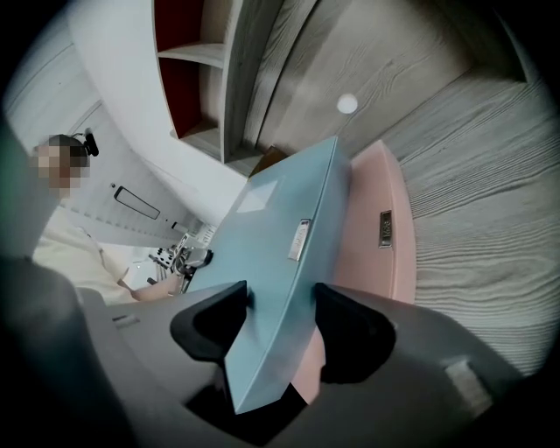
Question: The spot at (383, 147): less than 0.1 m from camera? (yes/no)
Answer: no

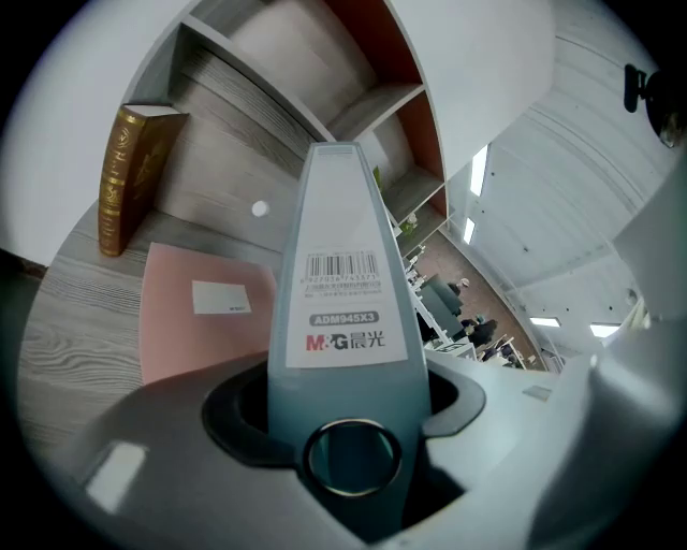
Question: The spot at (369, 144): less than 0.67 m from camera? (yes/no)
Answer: yes

